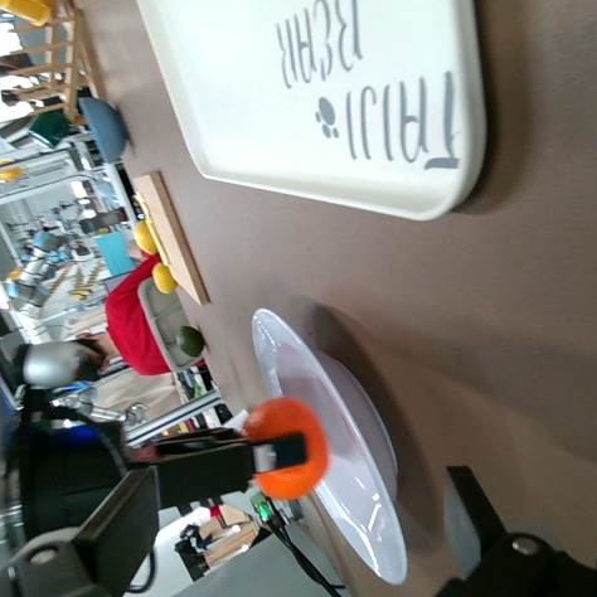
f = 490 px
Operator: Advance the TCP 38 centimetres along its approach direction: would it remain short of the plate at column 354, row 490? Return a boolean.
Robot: False
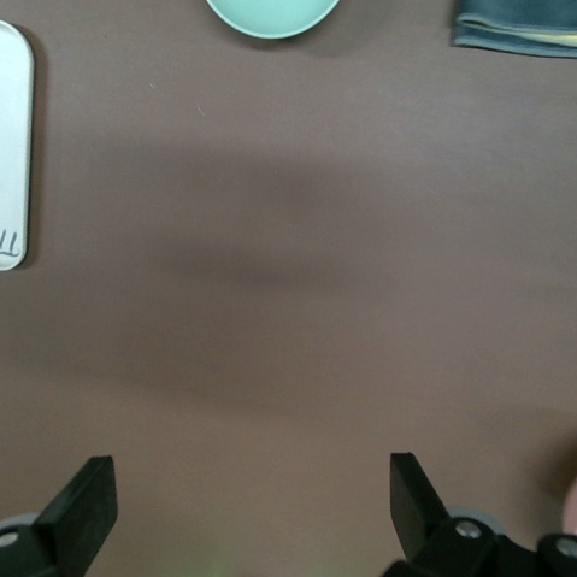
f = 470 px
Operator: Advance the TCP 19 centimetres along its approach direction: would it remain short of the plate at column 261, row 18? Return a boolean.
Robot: True
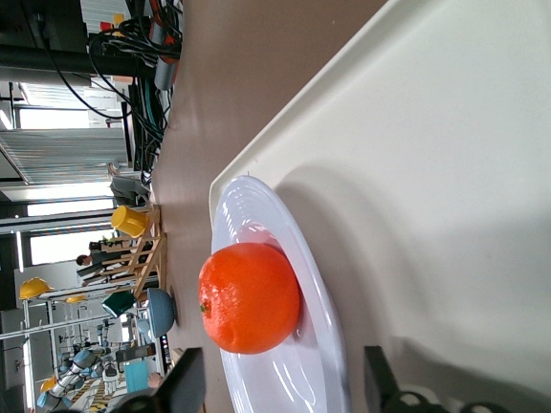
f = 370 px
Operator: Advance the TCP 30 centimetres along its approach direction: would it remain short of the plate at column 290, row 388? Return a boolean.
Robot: False
